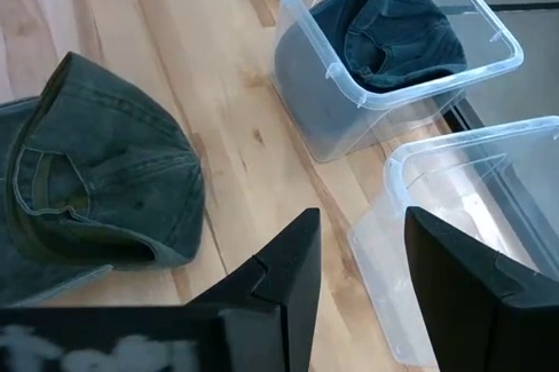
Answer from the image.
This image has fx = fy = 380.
Is 0.14 meters more than the distance from the fingertips to the dark hat at (88, 182)?
no
